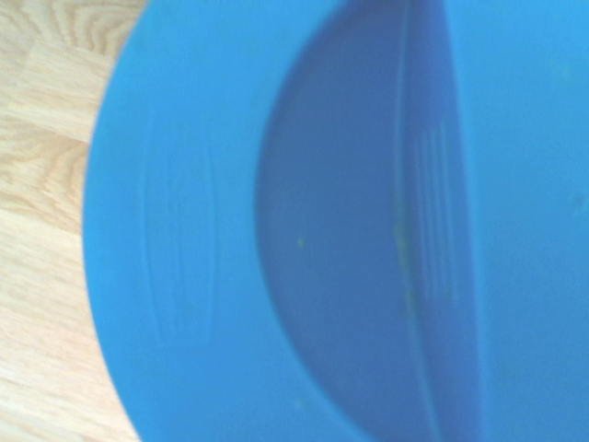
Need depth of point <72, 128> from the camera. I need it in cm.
Around 32 cm.
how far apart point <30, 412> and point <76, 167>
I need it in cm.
Around 14 cm.
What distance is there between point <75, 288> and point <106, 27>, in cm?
Around 15 cm.
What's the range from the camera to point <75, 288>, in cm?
Around 31 cm.
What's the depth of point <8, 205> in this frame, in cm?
Around 32 cm.
